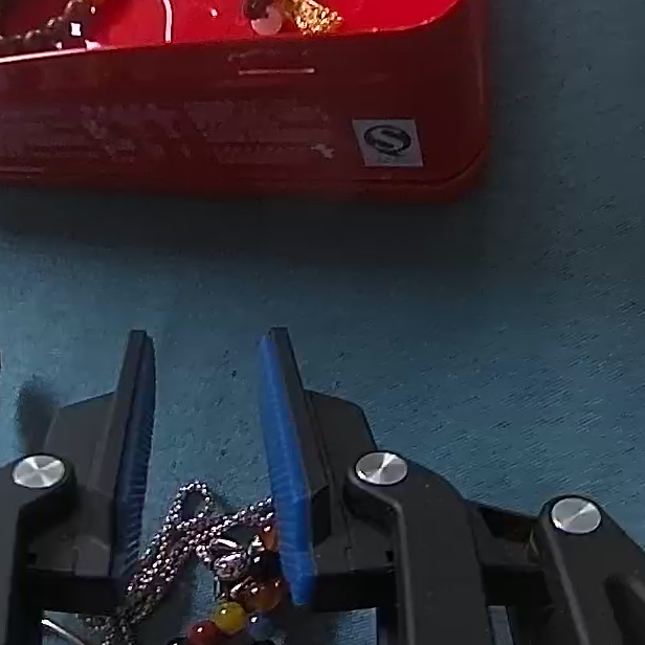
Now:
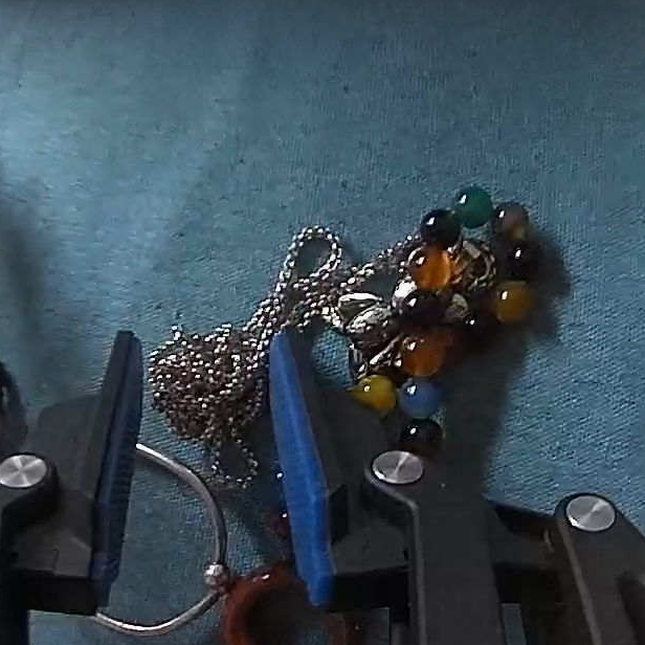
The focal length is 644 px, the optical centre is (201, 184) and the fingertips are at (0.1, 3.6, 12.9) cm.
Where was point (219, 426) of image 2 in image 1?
[113, 624]
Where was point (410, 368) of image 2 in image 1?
[253, 605]
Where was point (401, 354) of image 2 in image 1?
[248, 593]
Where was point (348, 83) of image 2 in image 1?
[235, 368]
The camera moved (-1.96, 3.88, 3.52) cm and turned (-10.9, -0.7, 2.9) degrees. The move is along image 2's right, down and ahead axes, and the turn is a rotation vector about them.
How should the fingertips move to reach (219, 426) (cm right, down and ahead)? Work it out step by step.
Match in image 1: (113, 624)
Lens distortion: too large to triangulate
Depth by eye ≈ 12.5 cm
Right of the camera ≈ 0.4 cm
Down from the camera ≈ 4.9 cm
Offset = (right, down, depth) − fingertips = (0.4, 4.9, 12.5) − (0.1, 3.6, 12.9) = (0.3, 1.3, -0.4) cm
Would the fingertips close on that exact spot? maybe
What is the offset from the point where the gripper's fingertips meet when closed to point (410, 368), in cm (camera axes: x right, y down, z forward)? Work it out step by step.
Match in image 1: (253, 605)
Lens distortion: noticeable, but triangulation still works here
Without the rotation = (253, 605) rotated by (10.9, 0.7, -2.9) degrees = (272, 445)
Parallax in x = 272 − 410 = -138 px
Pixels from centre = 272 − 201 = 71 px
Depth = (focal length × move right − pixels from centre × move ahead) / parallax = (644 × (-1.96) − 71 × 3.52) / (-138) = (-1262.24 − 249.92) / (-138) = -1512.16 / (-138) = 11.0 cm
Right of the camera ≈ 3.8 cm
Down from the camera ≈ 3.3 cm
Offset = (right, down, depth) − fingertips = (3.8, 3.3, 11.0) − (0.1, 3.6, 12.9) = (3.7, -0.3, -1.9) cm
Would the fingertips close on that exact spot? maybe
